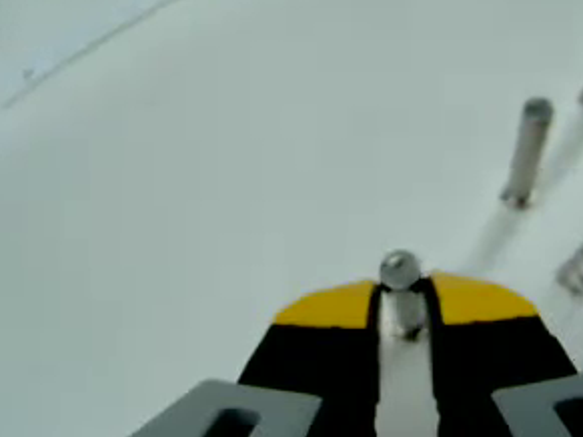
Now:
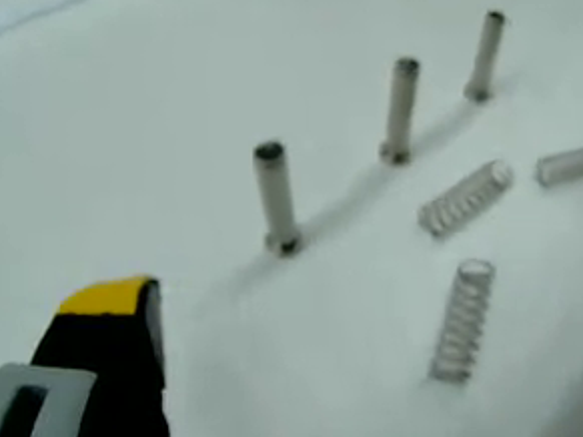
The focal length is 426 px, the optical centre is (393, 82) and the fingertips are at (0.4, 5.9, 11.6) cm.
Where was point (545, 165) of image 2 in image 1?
out of view
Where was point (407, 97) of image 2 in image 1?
[537, 142]
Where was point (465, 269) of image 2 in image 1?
out of view
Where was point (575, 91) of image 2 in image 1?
out of view
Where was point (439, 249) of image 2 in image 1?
[580, 308]
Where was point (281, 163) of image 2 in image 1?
[407, 264]
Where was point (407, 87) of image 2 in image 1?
[538, 134]
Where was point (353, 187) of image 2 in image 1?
[478, 246]
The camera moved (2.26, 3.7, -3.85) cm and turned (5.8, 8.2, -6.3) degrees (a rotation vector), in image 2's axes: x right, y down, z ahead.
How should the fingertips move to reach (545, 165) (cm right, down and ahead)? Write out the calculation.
Same point in image 1: out of view, so can't triangulate
Depth ≈ 21.3 cm
Right of the camera ≈ 8.1 cm
Down from the camera ≈ 4.4 cm
From the fingertips = (right, down, depth) - fingertips = (8.1, 4.4, 21.3) - (0.4, 5.9, 11.6) = (7.7, -1.5, 9.7) cm
Between the fingers? no
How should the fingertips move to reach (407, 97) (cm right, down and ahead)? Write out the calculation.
Same point in image 1: (537, 142)
Lens distortion: small
Corrected for the turn = (537, 142) rotated by (-5.8, -8.2, 6.3) degrees = (465, 196)
Parallax in y = 196 - 97 = 99 px
Pixels from centre = 196 - 82 = 114 px
Depth = (focal length · move down - pixels from centre · move ahead) / parallax = (426 · 3.7 - 114 · (-3.85)) / 99 = (1576.2 - (-438.9)) / 99 = 2015.1 / 99 = 20.4 cm
Right of the camera = (x - centre x) · depth / focal length = (407 - 393) · 20.4 / 426 = 0.7 cm
Down from the camera = (y - centre y) · depth / focal length = (97 - 82) · 20.4 / 426 = 0.7 cm
From the fingertips = (right, down, depth) - fingertips = (0.7, 0.7, 20.4) - (0.4, 5.9, 11.6) = (0.3, -5.2, 8.8) cm
Between the fingers? no
